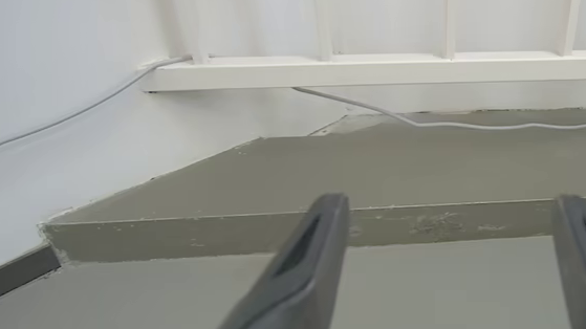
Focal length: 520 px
| camera range to the spot at pixel (490, 44) | 996 millimeters |
| viewer distance to the spot at pixel (380, 124) | 1027 millimeters |
| estimated depth of the spot at pixel (515, 111) | 1012 millimeters |
| camera-to-spot at pixel (200, 126) distance | 956 millimeters |
| distance from the spot at pixel (48, 308) to the spot at pixel (380, 124) | 620 millimeters |
| the spot at pixel (127, 285) camera distance | 837 millimeters |
| distance the spot at pixel (200, 126) to the spot at pixel (515, 111) | 616 millimeters |
| depth of the spot at pixel (3, 26) | 736 millimeters |
